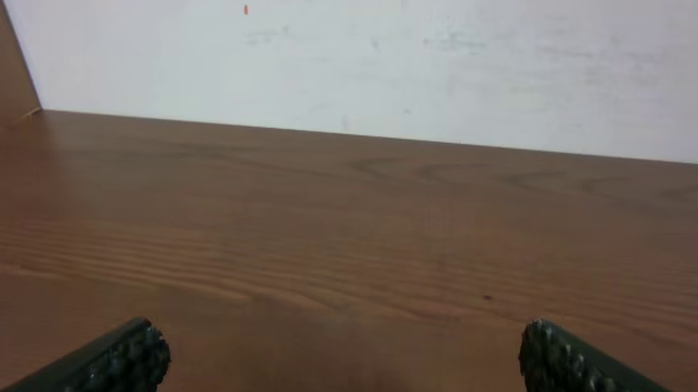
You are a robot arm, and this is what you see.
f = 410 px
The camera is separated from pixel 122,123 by 60.7cm.
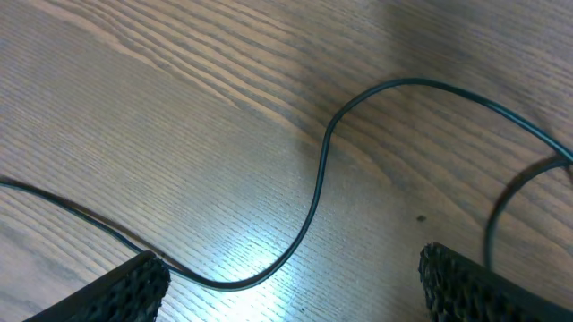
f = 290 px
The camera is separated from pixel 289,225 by 22.7cm.
